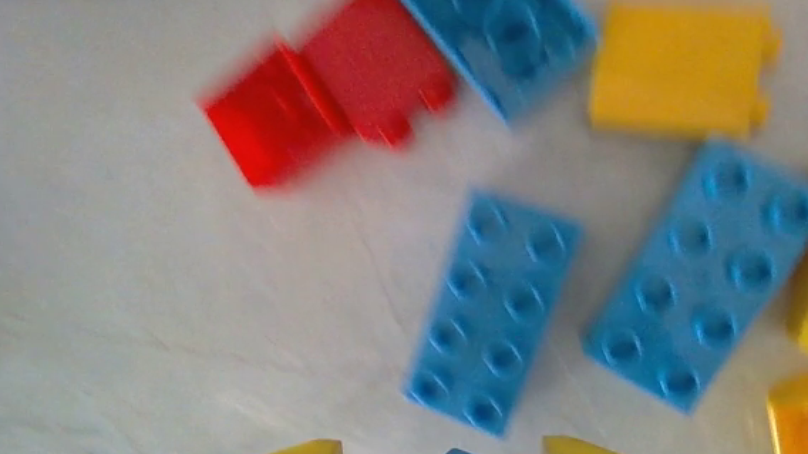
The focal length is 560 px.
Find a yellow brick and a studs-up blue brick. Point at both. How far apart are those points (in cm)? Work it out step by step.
Yellow brick: at (680, 60), depth ≈ 13.9 cm
Studs-up blue brick: at (743, 219), depth ≈ 13.4 cm
Gap in the image plane ≈ 4.2 cm
Depth gap = 13.9 - 13.4 = 0.5 cm
Straight-line distance = √(gap in the image plane² + depth gap²) = √(4.2² + 0.5²) = 4.2 cm
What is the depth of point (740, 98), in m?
0.136
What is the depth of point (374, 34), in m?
0.157
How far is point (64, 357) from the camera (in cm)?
21.5
